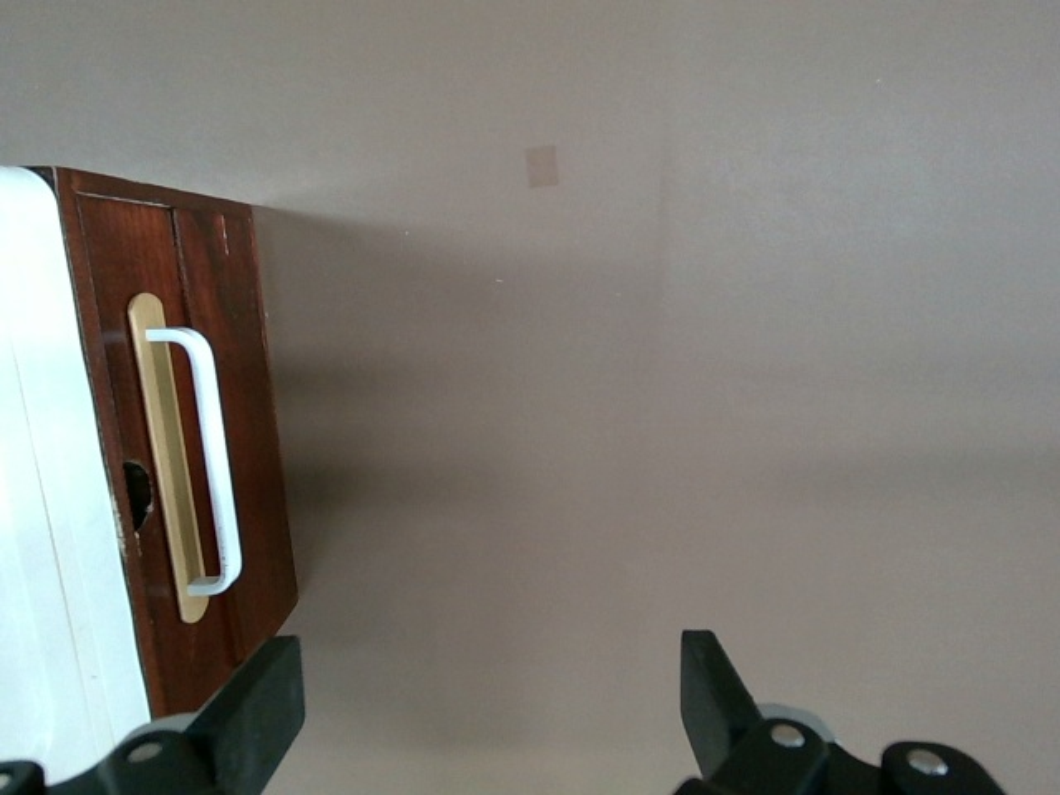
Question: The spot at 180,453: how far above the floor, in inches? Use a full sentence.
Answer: Measured up from the floor, the spot at 180,453 is at 5.7 inches.

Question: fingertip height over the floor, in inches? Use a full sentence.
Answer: To bring its tips level with the floor, the hand must descend 14.8 inches.

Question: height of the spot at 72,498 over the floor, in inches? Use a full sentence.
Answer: Measured up from the floor, the spot at 72,498 is at 9.1 inches.

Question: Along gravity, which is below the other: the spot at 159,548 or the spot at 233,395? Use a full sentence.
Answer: Of the spot at 159,548 and the spot at 233,395, the spot at 233,395 is lower.

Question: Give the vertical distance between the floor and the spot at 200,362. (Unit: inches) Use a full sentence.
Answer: Relative to the floor, the height of the spot at 200,362 is 5.0 inches.

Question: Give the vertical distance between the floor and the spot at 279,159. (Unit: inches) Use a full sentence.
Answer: The spot at 279,159 is 0.0 inches above the floor.

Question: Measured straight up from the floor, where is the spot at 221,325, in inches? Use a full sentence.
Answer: Relative to the floor, the height of the spot at 221,325 is 2.9 inches.

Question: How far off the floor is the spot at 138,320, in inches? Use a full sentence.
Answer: The spot at 138,320 is 6.4 inches above the floor.

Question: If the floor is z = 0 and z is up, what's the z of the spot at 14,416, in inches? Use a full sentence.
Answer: The spot at 14,416 is 10.0 inches above the floor.

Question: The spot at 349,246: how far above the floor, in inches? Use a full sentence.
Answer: The spot at 349,246 is 0.0 inches above the floor.

